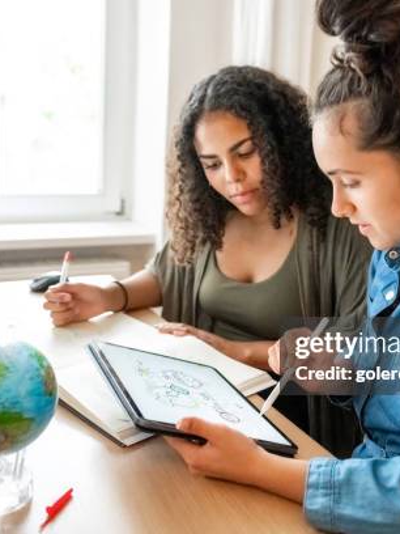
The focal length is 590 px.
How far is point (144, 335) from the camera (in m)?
0.944
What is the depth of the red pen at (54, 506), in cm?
60.7
